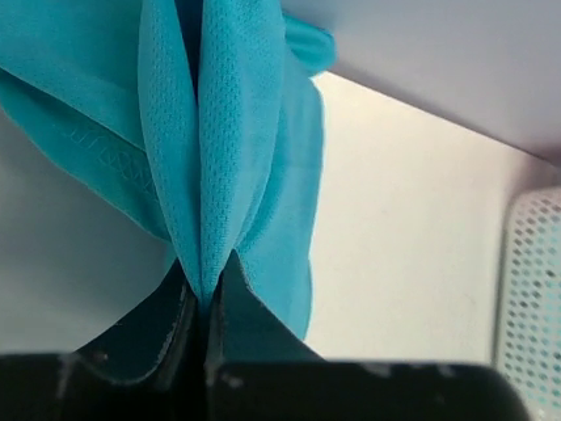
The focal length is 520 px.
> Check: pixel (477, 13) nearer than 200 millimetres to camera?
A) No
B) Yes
A) No
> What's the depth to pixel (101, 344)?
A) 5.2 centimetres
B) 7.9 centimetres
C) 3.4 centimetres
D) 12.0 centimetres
B) 7.9 centimetres
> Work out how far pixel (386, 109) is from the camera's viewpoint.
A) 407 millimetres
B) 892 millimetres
A) 407 millimetres
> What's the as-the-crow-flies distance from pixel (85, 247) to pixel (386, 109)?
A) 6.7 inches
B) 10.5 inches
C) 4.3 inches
B) 10.5 inches
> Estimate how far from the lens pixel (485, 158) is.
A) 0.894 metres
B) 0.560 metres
B) 0.560 metres
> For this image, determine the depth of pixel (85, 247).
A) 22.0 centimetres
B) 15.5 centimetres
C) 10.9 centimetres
A) 22.0 centimetres
